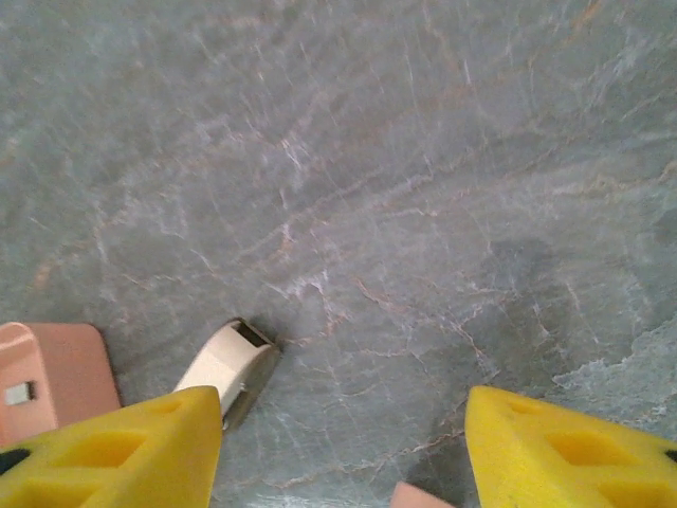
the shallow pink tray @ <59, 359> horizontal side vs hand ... left
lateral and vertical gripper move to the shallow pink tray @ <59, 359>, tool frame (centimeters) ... left 15.7 / down 8.0
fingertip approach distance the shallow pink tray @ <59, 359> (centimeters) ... 10.8
